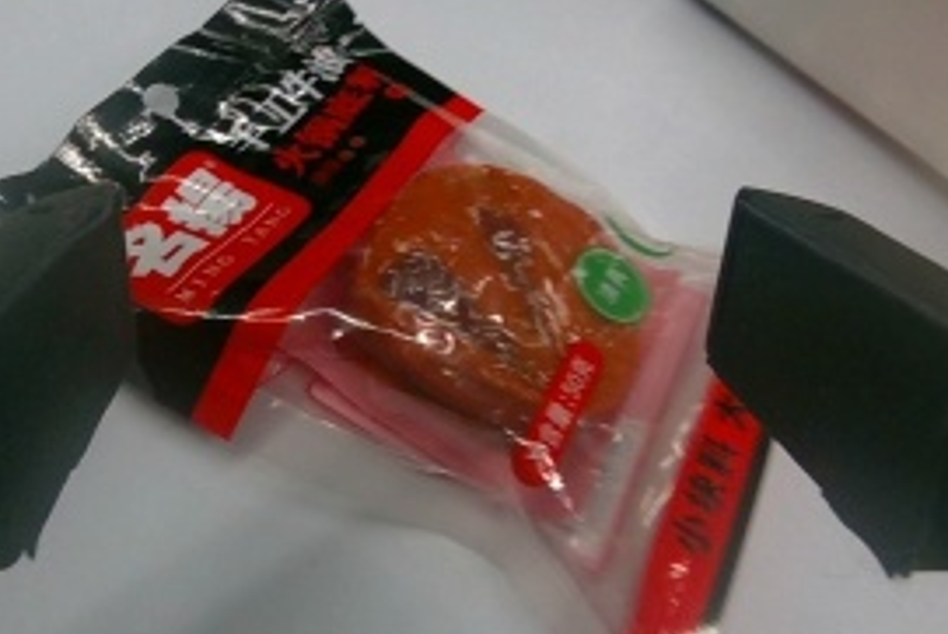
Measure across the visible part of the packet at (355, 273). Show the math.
True size ≈ 15.5 cm
Endpoints: (112, 95), (734, 549)
Size in pixels = √((734 − 112)² + (549 − 95)²) = 770 px
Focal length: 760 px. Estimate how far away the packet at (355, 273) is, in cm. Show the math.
Distance = focal length × true size ÷ size in pixels = 760 × 15.5 ÷ 770 = 15.3 cm
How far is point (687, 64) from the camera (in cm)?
24.0
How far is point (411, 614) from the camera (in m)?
0.13
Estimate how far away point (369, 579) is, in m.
0.13
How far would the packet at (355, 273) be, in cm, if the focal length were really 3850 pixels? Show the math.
Distance = focal length × true size ÷ size in pixels = 3850 × 15.5 ÷ 770 = 77.5 cm
